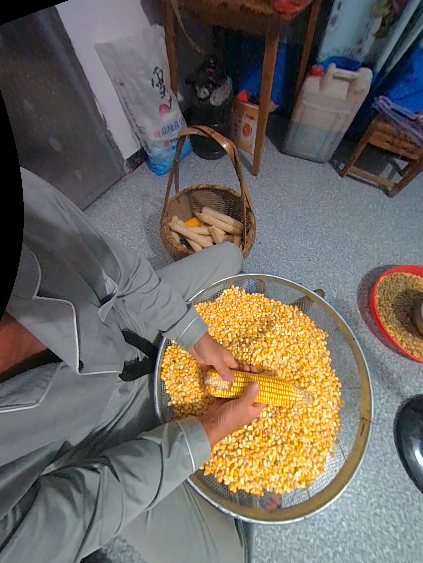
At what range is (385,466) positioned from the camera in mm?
696

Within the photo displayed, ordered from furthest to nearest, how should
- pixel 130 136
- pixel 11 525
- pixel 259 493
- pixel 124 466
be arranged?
pixel 130 136
pixel 259 493
pixel 124 466
pixel 11 525

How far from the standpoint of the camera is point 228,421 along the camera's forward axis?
1.203ft

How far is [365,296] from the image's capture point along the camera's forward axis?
0.942 m

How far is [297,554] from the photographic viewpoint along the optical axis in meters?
0.616

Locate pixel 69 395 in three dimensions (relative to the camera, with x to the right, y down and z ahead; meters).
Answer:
(-0.175, 0.140, 0.235)

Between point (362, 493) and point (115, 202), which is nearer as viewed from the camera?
point (362, 493)

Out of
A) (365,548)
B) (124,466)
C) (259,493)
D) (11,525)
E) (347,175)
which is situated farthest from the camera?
(347,175)

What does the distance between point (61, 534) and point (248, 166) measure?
5.134 ft

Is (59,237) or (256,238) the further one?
(256,238)

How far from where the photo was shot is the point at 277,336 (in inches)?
19.29

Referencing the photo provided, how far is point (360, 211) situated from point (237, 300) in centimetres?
114.9

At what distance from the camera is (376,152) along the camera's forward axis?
42.69 inches

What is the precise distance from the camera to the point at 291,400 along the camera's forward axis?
375 mm

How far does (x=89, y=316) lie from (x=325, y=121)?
4.952ft

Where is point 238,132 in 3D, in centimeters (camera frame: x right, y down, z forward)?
(16.6, -90.8, 116.4)

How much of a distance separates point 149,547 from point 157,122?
1.389 metres

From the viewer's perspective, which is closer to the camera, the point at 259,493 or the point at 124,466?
the point at 124,466

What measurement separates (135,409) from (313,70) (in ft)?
5.906

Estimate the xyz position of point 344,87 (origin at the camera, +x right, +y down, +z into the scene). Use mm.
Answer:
(651, -949, 936)

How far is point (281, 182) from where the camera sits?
1.225 meters

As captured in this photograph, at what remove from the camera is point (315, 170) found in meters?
1.268

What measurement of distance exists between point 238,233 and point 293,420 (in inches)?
27.67
